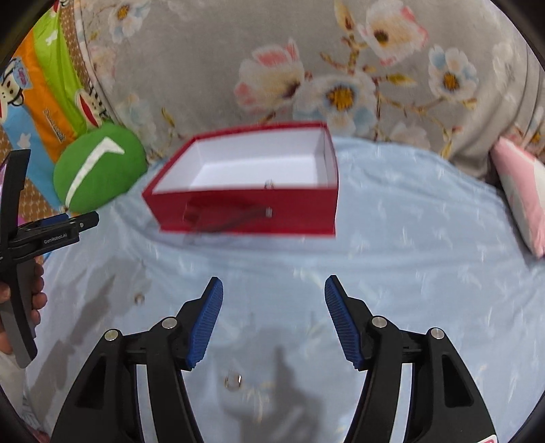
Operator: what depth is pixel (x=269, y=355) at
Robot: Around 0.196 meters
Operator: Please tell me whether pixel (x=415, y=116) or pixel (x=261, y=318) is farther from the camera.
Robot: Pixel (x=415, y=116)
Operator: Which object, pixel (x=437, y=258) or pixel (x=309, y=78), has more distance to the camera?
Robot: Pixel (x=309, y=78)
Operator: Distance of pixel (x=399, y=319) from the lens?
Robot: Around 0.204 meters
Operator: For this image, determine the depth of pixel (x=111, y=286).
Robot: Around 0.278 meters
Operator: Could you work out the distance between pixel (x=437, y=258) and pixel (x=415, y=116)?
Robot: Around 0.381 meters
